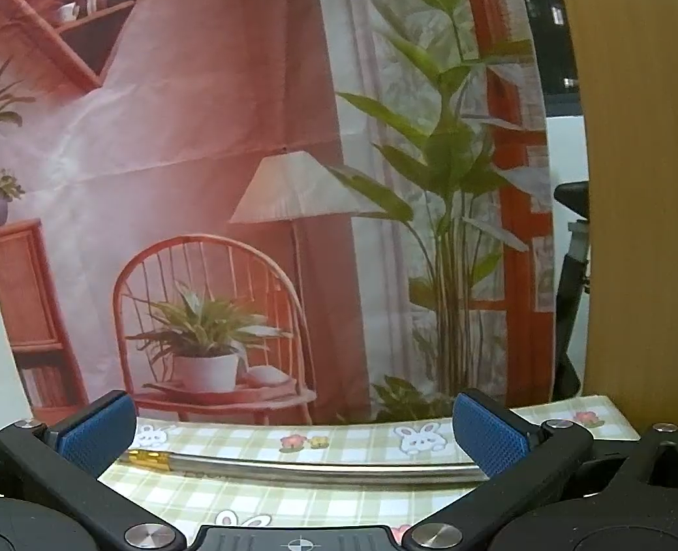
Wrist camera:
Input: How far away from the viewer does pixel <426, 99> sit? [cm] No need to be exact. Say it as you would aloud.
Output: eighty-five centimetres
Input: Depth-wise, how much farther is pixel <333, 226> than pixel <601, 323>? [cm] No need to be exact. Say it as you would aloud.
Output: seventeen centimetres
Input: What's the depth of pixel <271, 30> in this frame? [cm] No need to be exact. Say it as you would aloud.
Output: eighty-three centimetres
Input: Say the depth of pixel <287, 83>. [cm] No need to be exact. Say it as you would aloud.
Output: eighty-five centimetres
Input: Depth estimate for pixel <355, 155>, please. [cm] No need to be exact. Say it as you would aloud.
Output: eighty-eight centimetres
Input: In this picture, how far from the camera is pixel <431, 118>? [cm] No need to be exact. Say it as you would aloud.
Output: eighty-six centimetres
